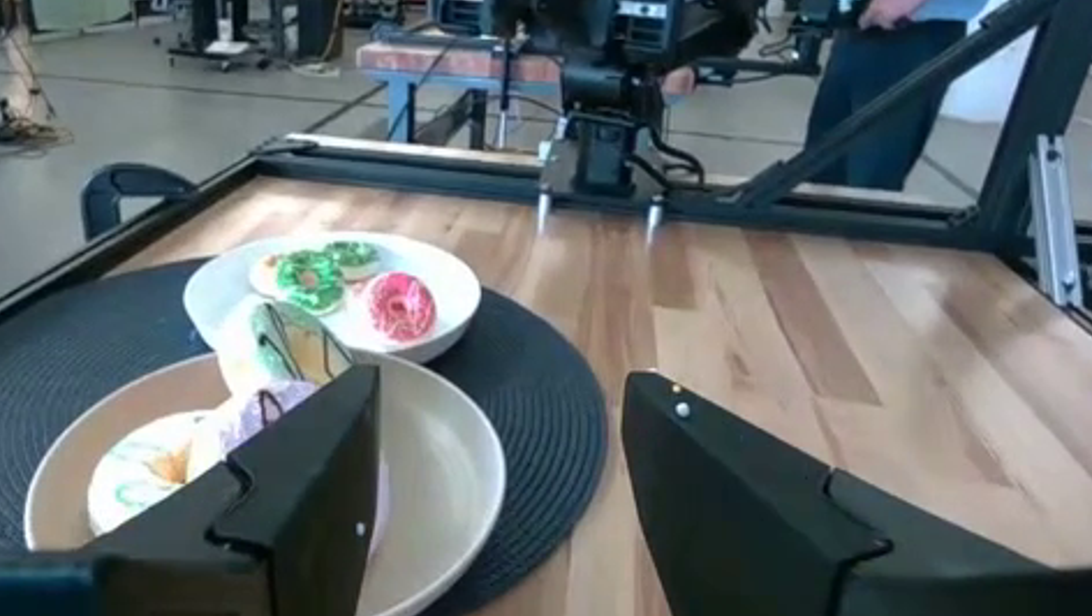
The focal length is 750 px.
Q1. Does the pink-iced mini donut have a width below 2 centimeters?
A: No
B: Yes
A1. A: No

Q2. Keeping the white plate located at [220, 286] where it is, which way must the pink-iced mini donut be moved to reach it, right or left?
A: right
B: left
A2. B: left

